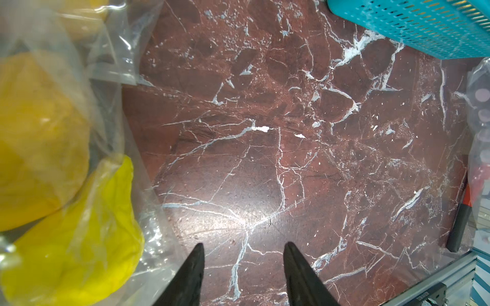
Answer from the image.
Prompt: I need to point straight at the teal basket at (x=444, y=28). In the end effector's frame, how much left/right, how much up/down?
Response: 22.8 cm right / 11.8 cm up

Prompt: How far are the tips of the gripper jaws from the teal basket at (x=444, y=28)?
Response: 30.9 cm

